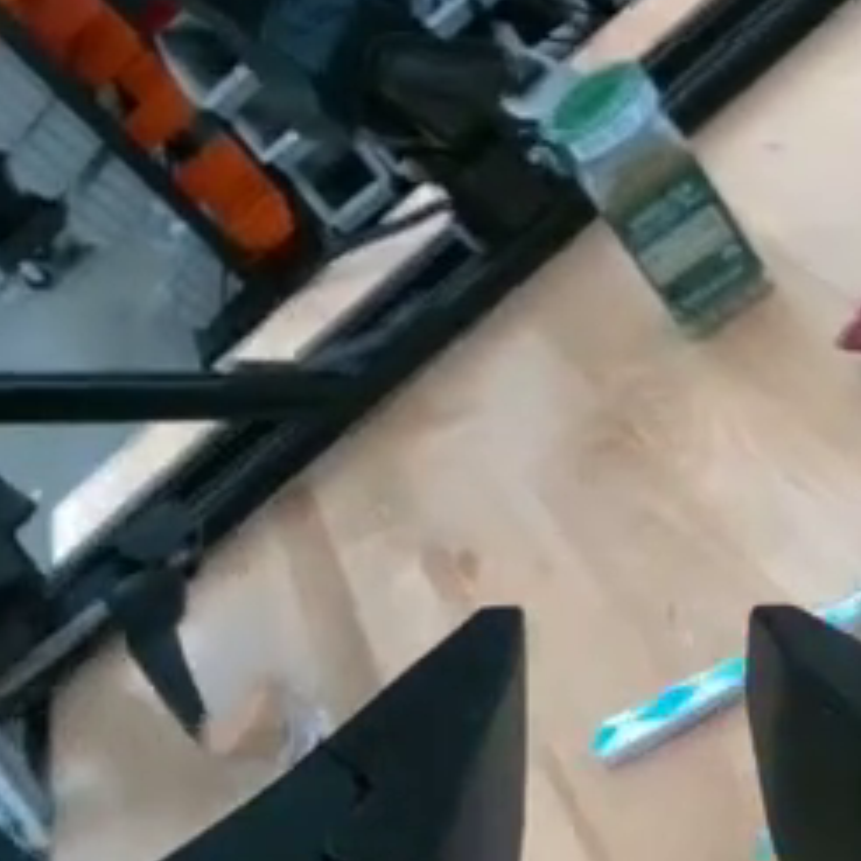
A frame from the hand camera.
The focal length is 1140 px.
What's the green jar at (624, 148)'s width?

0.038 m

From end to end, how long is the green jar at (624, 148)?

0.111 m

